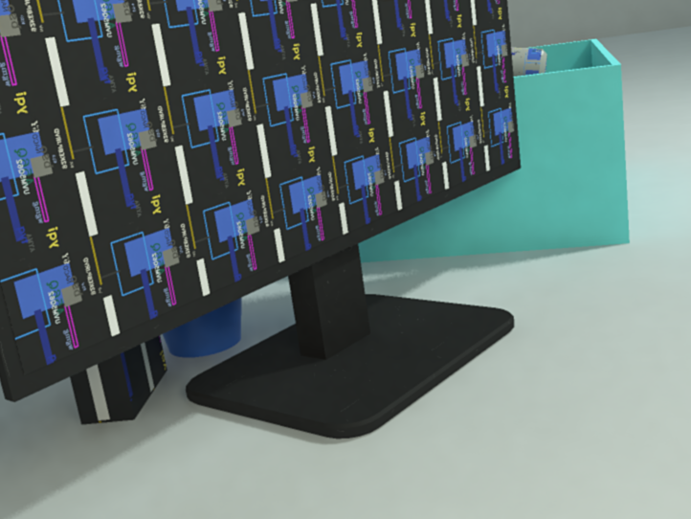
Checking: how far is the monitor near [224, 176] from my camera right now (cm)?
54 cm

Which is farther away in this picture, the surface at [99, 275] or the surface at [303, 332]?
The surface at [303, 332]

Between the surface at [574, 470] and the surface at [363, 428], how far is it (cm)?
13 cm

